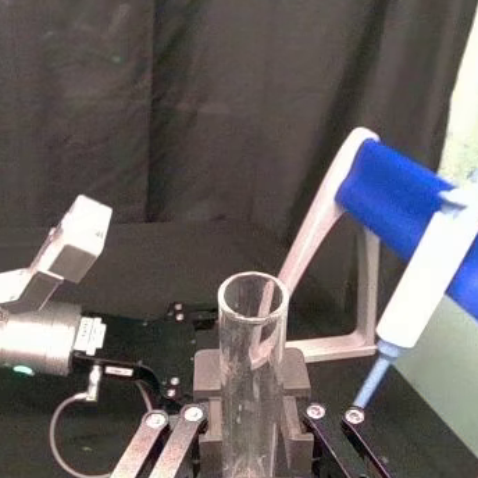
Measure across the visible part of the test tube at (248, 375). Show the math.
True size ~ 1.8 cm
Opposite edges: (220, 375), (281, 375)
Apparent size = 281 - 220 = 61 px
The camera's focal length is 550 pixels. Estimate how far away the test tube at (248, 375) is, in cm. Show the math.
Depth = focal length * true size / apparent size = 550 * 1.8 / 61 = 16.2 cm
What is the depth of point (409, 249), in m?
0.438
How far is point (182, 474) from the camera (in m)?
0.147
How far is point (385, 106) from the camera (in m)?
0.863
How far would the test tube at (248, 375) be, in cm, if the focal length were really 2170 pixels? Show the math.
Depth = focal length * true size / apparent size = 2170 * 1.8 / 61 = 64.0 cm
